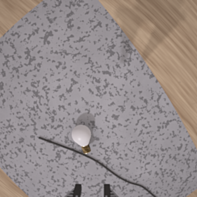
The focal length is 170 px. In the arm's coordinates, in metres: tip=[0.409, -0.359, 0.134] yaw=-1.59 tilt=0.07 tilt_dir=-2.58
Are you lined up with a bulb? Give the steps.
Bulb: at (82, 137)
Where the gripper would land: (93, 135)
Offset right in the picture ≈ -0.016 m
Offset up in the picture ≈ 0.009 m
Picture right, in the arm's axes = (cos(yaw), sin(yaw)) = (cos(-1.59), sin(-1.59)) = (-0.019, -1.000)
Picture up, in the arm's axes = (-sin(yaw), cos(yaw)) = (1.000, -0.019)
Move = offset right × picture right + offset up × picture up = -0.016 × (-0.019, -1.000) + 0.009 × (1.000, -0.019) = (0.009, 0.016) m
New position = tip + move = (0.409, -0.359) + (0.009, 0.016) = (0.418, -0.343) m
Distance to move = √(0.009² + 0.016²) = 0.018 m
Lined up (within 0.02 m)? 0.018 < 0.02, so yes
